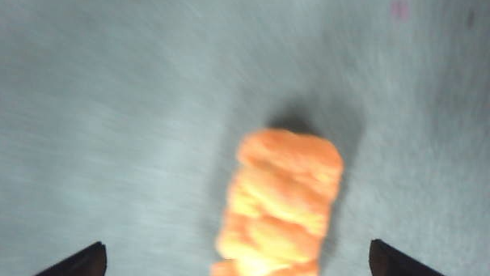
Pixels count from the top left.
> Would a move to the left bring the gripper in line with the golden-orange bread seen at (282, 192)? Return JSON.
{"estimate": false}
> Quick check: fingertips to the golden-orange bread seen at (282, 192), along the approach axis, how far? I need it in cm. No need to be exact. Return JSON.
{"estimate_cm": 7}
